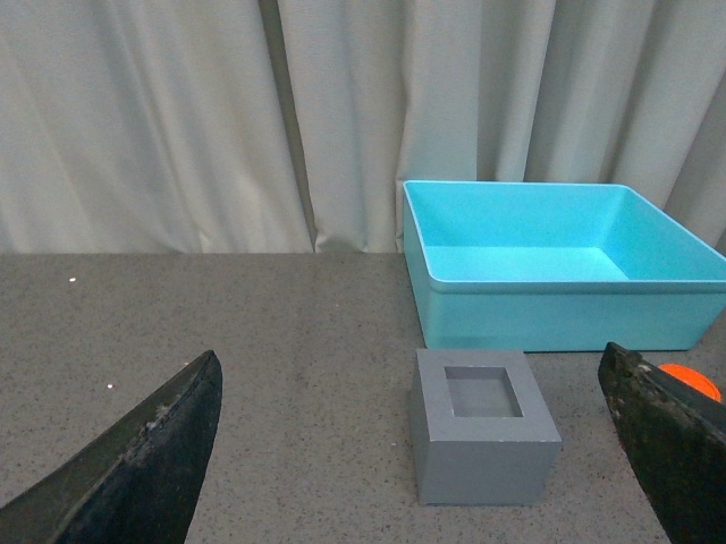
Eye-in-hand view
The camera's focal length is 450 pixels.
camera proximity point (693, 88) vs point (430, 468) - Point (430, 468).
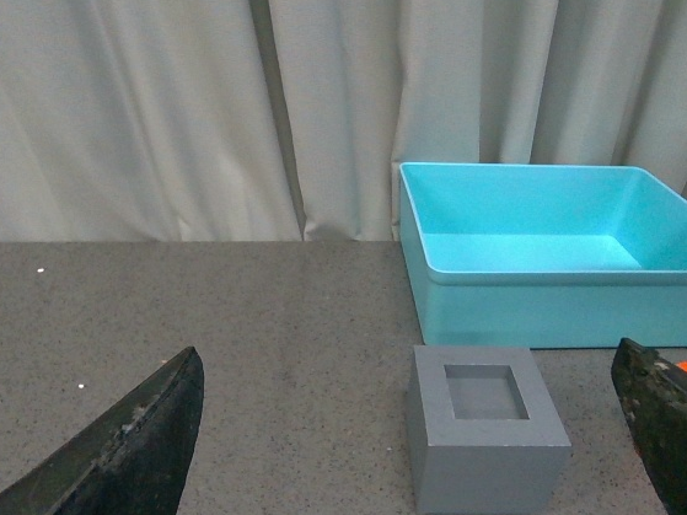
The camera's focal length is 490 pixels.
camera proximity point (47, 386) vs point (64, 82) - Point (47, 386).
